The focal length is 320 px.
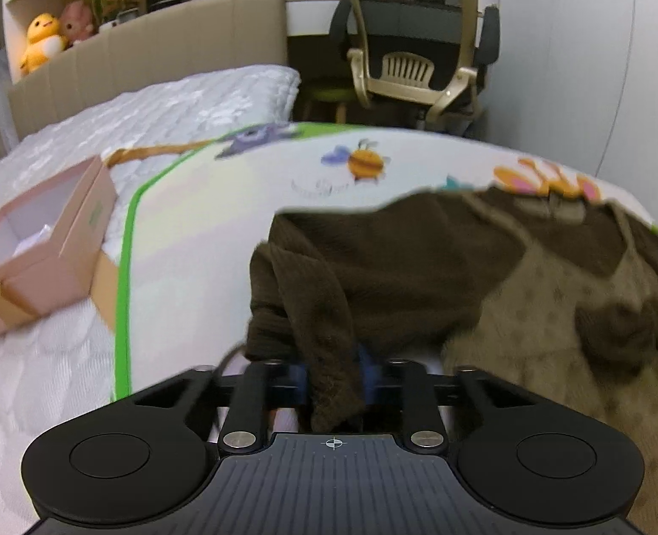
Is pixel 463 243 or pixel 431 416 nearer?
pixel 431 416

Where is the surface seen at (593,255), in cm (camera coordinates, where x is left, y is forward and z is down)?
(-23.6, 21.2, -1.2)

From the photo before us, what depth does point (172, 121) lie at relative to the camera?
55.8 centimetres

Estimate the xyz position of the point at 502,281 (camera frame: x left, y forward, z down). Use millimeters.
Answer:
(-118, 195, 9)

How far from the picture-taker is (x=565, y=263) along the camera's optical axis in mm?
206

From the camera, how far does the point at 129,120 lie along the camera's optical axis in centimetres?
63.7

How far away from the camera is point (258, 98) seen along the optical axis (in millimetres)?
608

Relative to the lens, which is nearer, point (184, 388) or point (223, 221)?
point (184, 388)

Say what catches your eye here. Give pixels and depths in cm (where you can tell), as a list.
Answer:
- dark brown sleeve (328, 329)
- white quilted bedding (182, 108): 63.0 cm
- open pink box (56, 244)

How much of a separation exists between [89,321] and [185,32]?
1.216m

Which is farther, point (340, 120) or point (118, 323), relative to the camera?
point (340, 120)

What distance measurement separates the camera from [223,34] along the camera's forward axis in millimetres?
916

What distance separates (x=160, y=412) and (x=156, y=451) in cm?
1.5

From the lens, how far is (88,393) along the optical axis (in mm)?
159

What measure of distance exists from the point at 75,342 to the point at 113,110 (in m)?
0.981

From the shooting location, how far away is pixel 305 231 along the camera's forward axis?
0.614 ft

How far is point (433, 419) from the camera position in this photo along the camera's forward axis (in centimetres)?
6.4

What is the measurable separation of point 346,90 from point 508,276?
1378 millimetres
